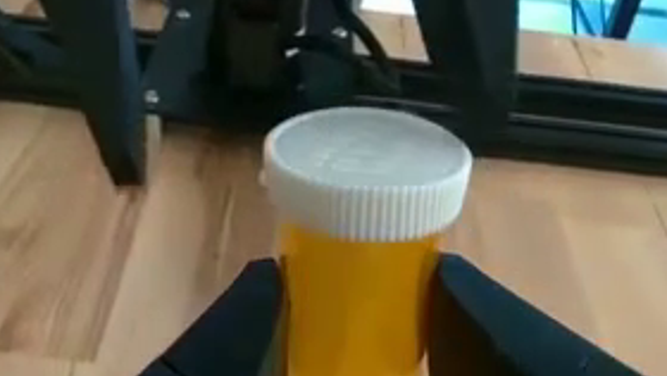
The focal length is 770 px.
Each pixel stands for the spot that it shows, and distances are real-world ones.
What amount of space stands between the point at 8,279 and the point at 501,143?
285mm

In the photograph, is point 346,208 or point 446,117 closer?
point 346,208

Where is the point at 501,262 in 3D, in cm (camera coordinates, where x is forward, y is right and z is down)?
(39.7, 8.4, 3.7)

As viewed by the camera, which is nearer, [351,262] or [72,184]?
[351,262]

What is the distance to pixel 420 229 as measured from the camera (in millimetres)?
93

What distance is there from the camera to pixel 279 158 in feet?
0.312

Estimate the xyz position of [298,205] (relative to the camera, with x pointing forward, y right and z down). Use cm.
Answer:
(9.2, -0.4, 0.2)

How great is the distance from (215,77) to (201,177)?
0.071m

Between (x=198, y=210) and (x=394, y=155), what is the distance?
310 mm

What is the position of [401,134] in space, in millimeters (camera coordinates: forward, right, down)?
(104, 9, -7)

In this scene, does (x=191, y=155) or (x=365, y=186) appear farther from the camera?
(x=191, y=155)

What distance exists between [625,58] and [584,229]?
0.225 m

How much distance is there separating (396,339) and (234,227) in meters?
0.297

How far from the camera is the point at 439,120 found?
46.7cm

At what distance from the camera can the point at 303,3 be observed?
45.1 centimetres

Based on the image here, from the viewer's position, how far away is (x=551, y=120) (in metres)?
0.485

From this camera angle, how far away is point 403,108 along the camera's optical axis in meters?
0.472

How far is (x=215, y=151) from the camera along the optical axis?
438 millimetres

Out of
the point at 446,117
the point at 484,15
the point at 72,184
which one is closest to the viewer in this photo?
the point at 484,15

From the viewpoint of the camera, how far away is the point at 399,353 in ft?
0.331

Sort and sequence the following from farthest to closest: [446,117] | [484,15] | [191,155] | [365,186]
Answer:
[446,117], [191,155], [484,15], [365,186]

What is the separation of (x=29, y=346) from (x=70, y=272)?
1.75 inches

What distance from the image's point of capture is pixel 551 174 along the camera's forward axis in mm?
466
